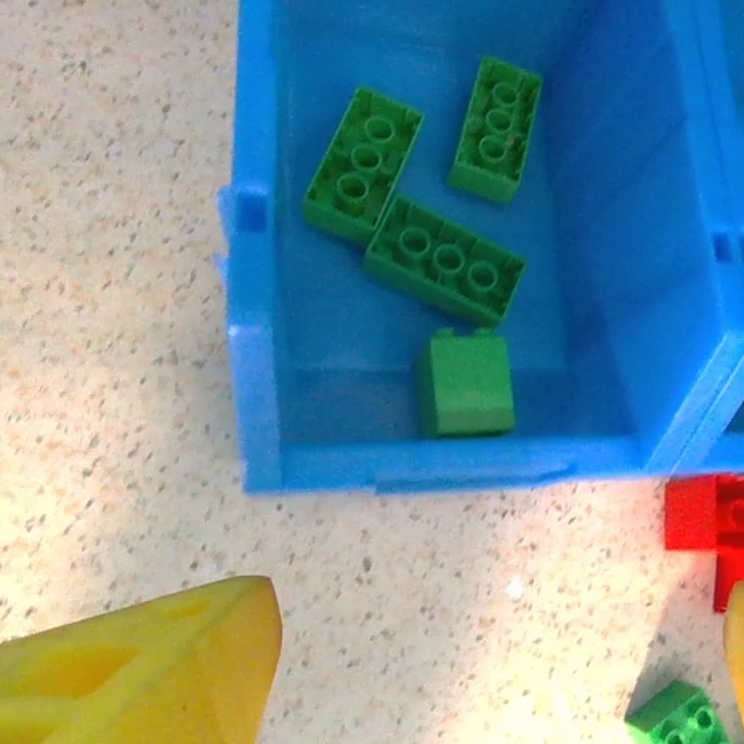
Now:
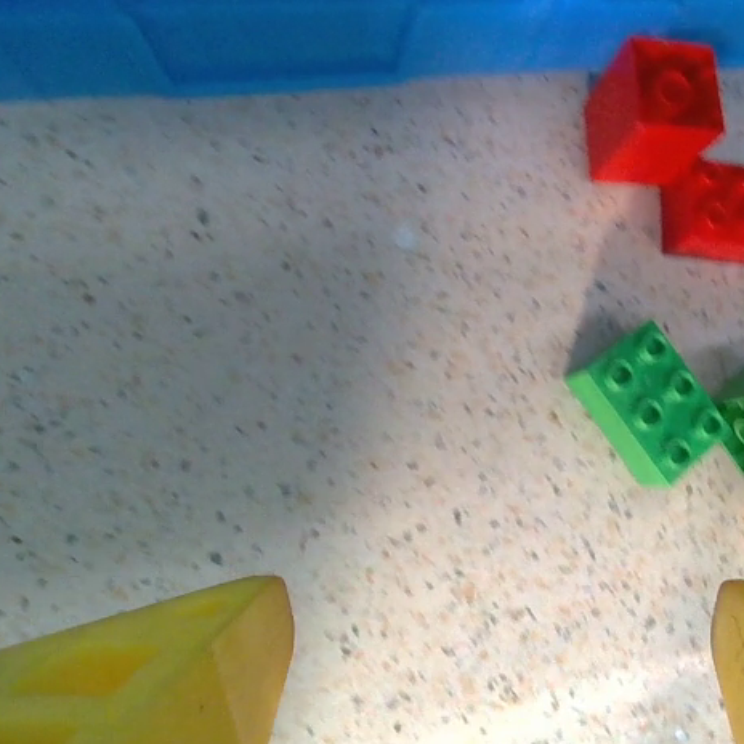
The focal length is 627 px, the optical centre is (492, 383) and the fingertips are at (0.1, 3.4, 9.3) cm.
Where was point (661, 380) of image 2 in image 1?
out of view
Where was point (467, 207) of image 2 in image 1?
[565, 565]
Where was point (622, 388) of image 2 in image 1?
out of view
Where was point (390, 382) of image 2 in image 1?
[488, 715]
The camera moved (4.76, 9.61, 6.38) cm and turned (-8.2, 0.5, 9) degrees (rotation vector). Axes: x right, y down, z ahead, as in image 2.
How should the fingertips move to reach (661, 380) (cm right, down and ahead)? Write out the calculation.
Match in image 1: out of view, so can't triangulate
Depth by eye ≈ 20.7 cm
Right of the camera = (x − centre x) × depth / focal length = (661 − 492) × 20.7 / 627 = 5.6 cm
Down from the camera = (y − centre y) × depth / focal length = (380 − 383) × 20.7 / 627 = -0.1 cm
Offset = (right, down, depth) − fingertips = (5.6, -0.1, 20.7) − (0.1, 3.4, 9.3) = (5.5, -3.5, 11.4) cm
Would closing now pinch that exact spot? no
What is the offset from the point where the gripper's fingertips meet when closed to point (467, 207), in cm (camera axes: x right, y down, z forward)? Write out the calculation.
Match in image 1: (565, 565)
Lens distortion: small
With the camera's turn undone = (565, 565) rotated by (8.2, -0.5, -9) degrees = (577, 459)
Parallax in y = 459 − 207 = 252 px
Pixels from centre = 459 − 383 = 76 px
Depth = (focal length × move down − pixels from centre × move ahead) / parallax = (627 × 9.61 − 76 × 6.38) / 252 = (6025.47 − 484.88) / 252 = 5540.59 / 252 = 22.0 cm
Right of the camera = (x − centre x) × depth / focal length = (467 − 492) × 22.0 / 627 = -0.9 cm
Down from the camera = (y − centre y) × depth / focal length = (207 − 383) × 22.0 / 627 = -6.2 cm
Offset = (right, down, depth) − fingertips = (-0.9, -6.2, 22.0) − (0.1, 3.4, 9.3) = (-1.0, -9.6, 12.7) cm
Would closing now pinch that exact spot? no
